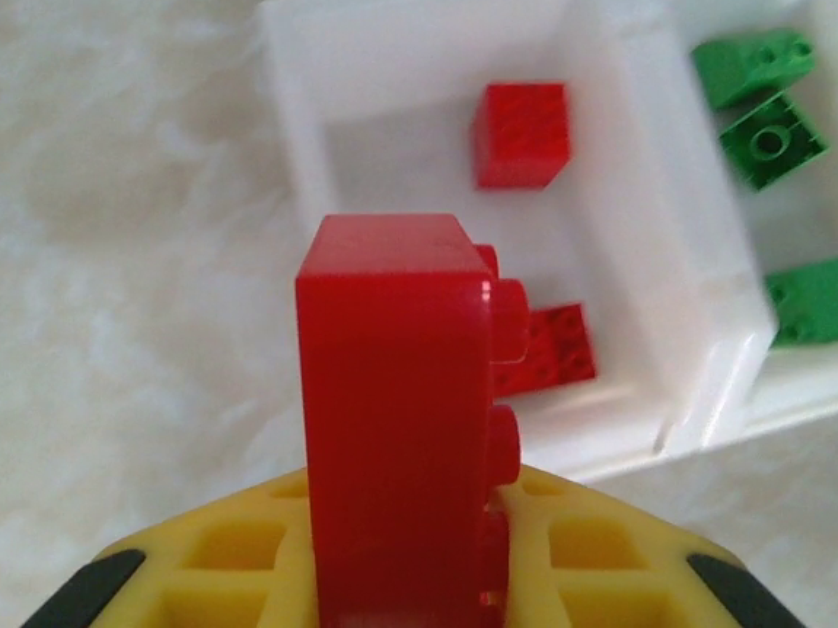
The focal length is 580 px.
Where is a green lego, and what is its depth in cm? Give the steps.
Pixel: (743, 66)
Opposite edges: (746, 35), (764, 88)
Apparent size = sqrt((764 - 746)^2 + (88 - 35)^2) = 56 px
Physical size: about 2.5 cm
Distance = focal length * physical size / apparent size = 580 * 2.5 / 56 = 25.9 cm
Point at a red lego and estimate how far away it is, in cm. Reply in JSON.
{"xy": [410, 314], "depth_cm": 5.7}
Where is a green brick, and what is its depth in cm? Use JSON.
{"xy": [828, 300], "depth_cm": 22.1}
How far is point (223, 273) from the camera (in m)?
0.246
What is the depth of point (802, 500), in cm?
24.2
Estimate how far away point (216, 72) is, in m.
0.262
